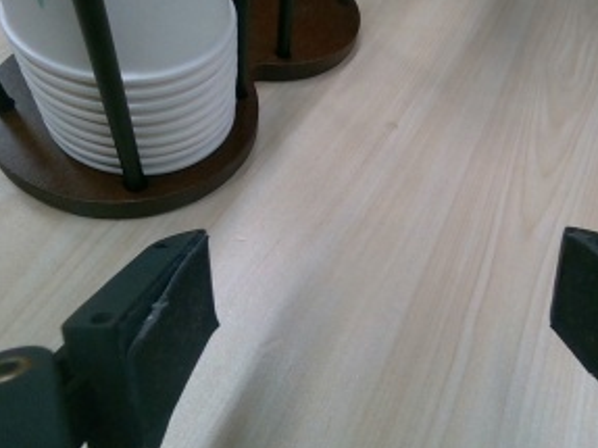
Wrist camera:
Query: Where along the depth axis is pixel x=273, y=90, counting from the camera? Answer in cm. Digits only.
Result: 22.7
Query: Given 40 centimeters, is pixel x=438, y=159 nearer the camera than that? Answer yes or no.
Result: Yes.
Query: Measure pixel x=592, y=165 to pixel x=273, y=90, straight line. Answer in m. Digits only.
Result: 0.173
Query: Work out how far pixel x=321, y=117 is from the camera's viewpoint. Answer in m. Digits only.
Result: 0.221
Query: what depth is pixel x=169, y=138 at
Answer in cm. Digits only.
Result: 16.4
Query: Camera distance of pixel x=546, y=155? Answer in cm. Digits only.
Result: 22.7
